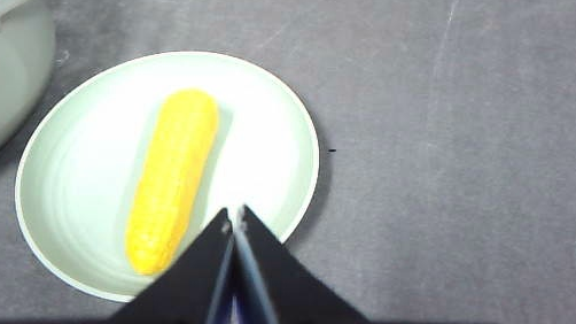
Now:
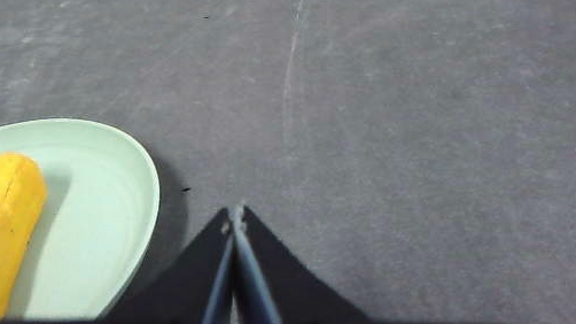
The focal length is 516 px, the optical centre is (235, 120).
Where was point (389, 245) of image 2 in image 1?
[504, 253]
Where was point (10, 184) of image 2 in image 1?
[199, 121]
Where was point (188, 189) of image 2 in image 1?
[334, 150]
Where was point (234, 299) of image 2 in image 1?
on the gripper
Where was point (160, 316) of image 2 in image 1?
on the gripper
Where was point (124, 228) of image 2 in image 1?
[280, 175]
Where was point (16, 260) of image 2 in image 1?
[198, 183]
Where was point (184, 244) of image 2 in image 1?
[327, 201]
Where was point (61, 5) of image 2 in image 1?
out of view
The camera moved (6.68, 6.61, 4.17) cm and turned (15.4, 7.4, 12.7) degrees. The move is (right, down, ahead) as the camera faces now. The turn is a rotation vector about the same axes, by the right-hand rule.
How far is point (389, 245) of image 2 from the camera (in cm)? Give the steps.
Same point in image 1: (504, 253)
Lens distortion: small
Without the rotation = (504, 253) rotated by (-15.4, -7.4, -12.7) degrees = (483, 340)
Disparity in y = 340 - 245 = 95 px
Pixels from centre = 340 - 120 = 220 px
Depth = (focal length · move down - pixels from centre · move ahead) / disparity = (516 · 6.61 - 220 · 4.17) / 95 = (3410.76 - 917.4) / 95 = 2493.36 / 95 = 26.2 cm
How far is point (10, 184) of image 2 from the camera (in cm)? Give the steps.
Same point in image 1: (199, 121)
Lens distortion: small
Without the rotation = (199, 121) rotated by (-15.4, -7.4, -12.7) degrees = (146, 280)
Disparity in x = 146 - 10 = 136 px
Pixels from centre = 146 - 235 = -89 px
Depth = (focal length · move right - pixels from centre · move ahead) / disparity = (516 · 6.68 - (-89) · 4.17) / 136 = (3446.88 - (-371.13)) / 136 = 3818.01 / 136 = 28.1 cm
